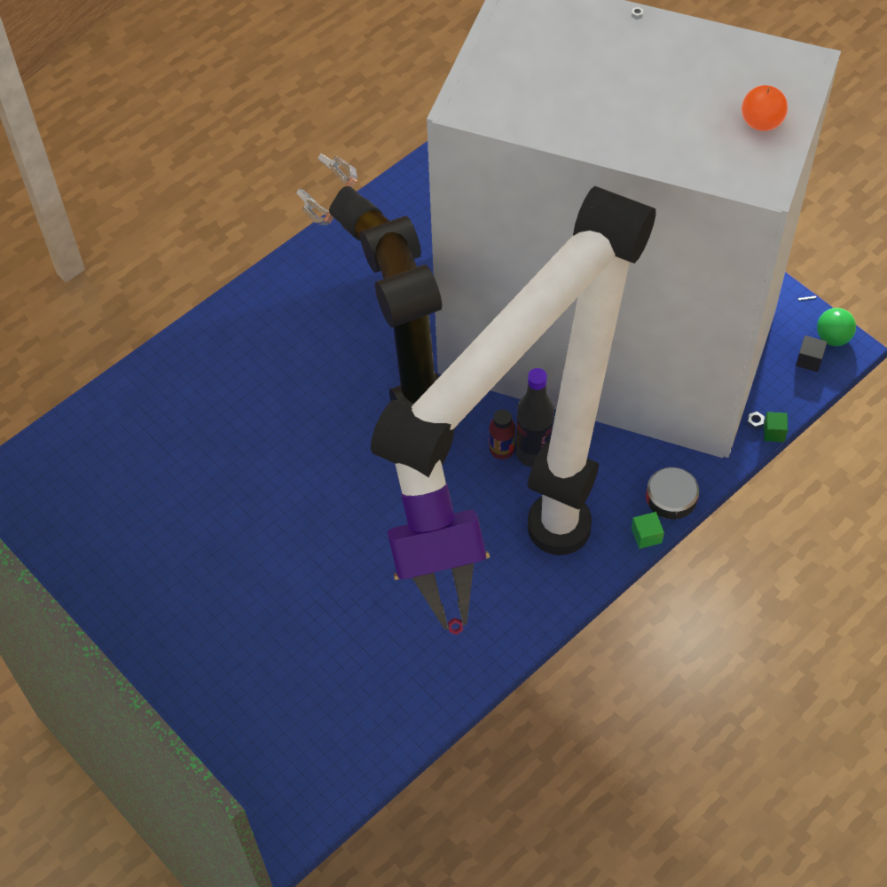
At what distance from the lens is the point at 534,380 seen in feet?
8.49

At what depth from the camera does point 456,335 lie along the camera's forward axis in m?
2.75

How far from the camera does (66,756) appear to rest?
3499mm

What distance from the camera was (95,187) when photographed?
14.211ft

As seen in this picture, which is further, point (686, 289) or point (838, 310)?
point (838, 310)

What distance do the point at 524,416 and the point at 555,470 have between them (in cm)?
16.5

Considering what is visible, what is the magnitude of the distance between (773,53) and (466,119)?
1.514 feet

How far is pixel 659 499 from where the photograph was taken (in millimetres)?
2693

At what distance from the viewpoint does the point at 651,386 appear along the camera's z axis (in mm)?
2673

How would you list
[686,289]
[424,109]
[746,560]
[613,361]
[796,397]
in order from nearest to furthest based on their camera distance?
1. [686,289]
2. [613,361]
3. [796,397]
4. [746,560]
5. [424,109]

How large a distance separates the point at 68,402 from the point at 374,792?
89.8 cm

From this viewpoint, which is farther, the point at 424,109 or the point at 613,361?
the point at 424,109

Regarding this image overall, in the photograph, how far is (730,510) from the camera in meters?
3.78

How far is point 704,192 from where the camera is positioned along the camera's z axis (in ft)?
7.38

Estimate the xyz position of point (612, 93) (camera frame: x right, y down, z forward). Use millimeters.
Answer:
(242, -500, 2349)

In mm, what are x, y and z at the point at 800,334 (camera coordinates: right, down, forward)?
(631, -192, 2903)

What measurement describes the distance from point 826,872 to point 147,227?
90.42 inches

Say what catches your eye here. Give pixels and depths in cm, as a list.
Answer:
- ball (836, 326): 283.7 cm
- block (775, 427): 275.8 cm
